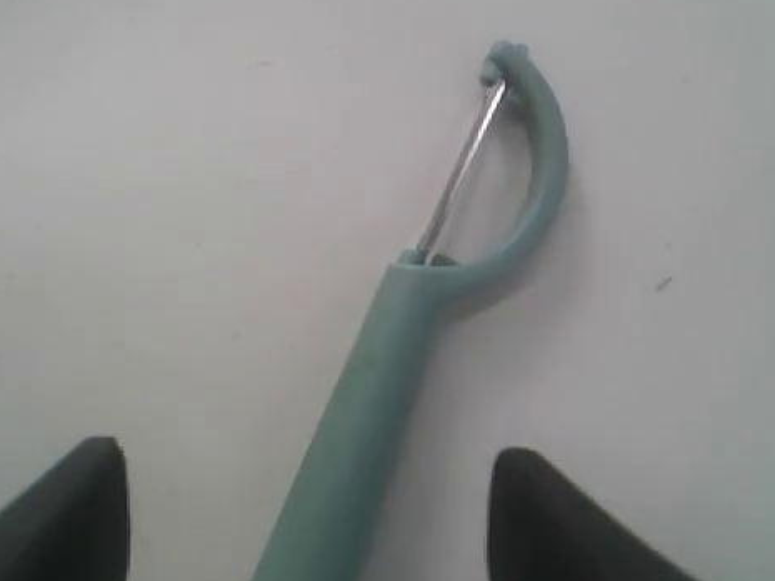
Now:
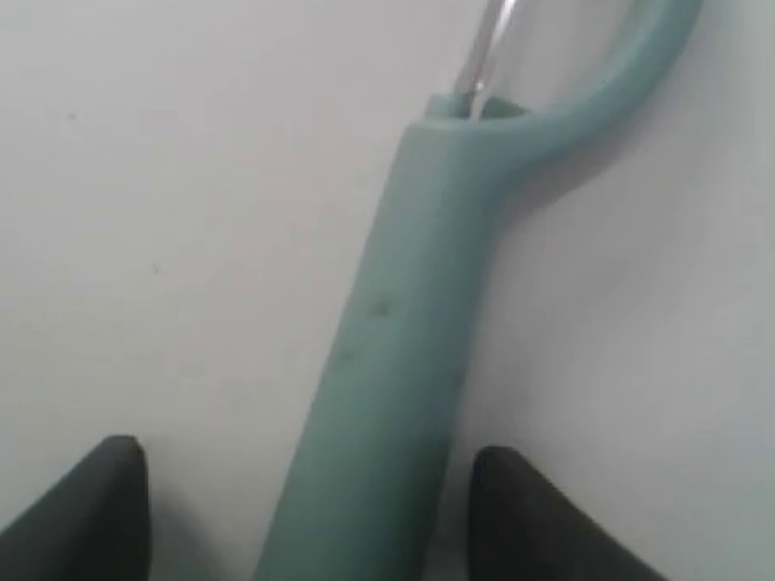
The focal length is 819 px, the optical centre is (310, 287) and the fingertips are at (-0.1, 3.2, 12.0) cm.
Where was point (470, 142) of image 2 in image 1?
[424, 278]
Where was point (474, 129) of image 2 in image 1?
[427, 270]
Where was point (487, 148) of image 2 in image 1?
[434, 283]
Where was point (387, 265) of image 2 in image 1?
[372, 334]
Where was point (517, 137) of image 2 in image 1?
[452, 277]
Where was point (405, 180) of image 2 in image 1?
[385, 291]
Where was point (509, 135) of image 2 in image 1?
[447, 276]
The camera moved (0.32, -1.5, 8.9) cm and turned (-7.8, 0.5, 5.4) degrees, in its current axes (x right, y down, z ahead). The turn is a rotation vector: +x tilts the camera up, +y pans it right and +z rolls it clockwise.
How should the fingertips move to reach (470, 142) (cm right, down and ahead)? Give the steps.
Same point in image 1: (424, 278)
Lens distortion: small
With the camera's turn undone = (424, 278) rotated by (7.8, -0.5, -5.4) degrees = (411, 155)
Parallax in x = 411 - 470 = -59 px
Pixels from centre = 411 - 310 = 101 px
Depth = (focal length × move right - pixels from centre × move ahead) / parallax = (819 × 0.32 - 101 × 8.9) / (-59) = (262.08 - 898.9) / (-59) = -636.82 / (-59) = 10.8 cm
Right of the camera = (x - centre x) × depth / focal length = (470 - 310) × 10.8 / 819 = 2.1 cm
Down from the camera = (y - centre y) × depth / focal length = (142 - 287) × 10.8 / 819 = -1.9 cm
Offset = (right, down, depth) - fingertips = (2.1, -1.9, 10.8) - (-0.1, 3.2, 12.0) = (2.2, -5.1, -1.2) cm
Between the fingers? no
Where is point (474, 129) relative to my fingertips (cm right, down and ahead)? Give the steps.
Same point in image 1: (427, 270)
Lens distortion: small
With the camera's turn undone = (427, 270) rotated by (7.8, -0.5, -5.4) degrees = (414, 147)
Parallax in x = 414 - 474 = -60 px
Pixels from centre = 414 - 310 = 104 px
Depth = (focal length × move right - pixels from centre × move ahead) / parallax = (819 × 0.32 - 104 × 8.9) / (-60) = (262.08 - 925.6) / (-60) = -663.52 / (-60) = 11.1 cm
Right of the camera = (x - centre x) × depth / focal length = (474 - 310) × 11.1 / 819 = 2.2 cm
Down from the camera = (y - centre y) × depth / focal length = (129 - 287) × 11.1 / 819 = -2.1 cm
Offset = (right, down, depth) - fingertips = (2.2, -2.1, 11.1) - (-0.1, 3.2, 12.0) = (2.3, -5.3, -0.9) cm
Between the fingers? no
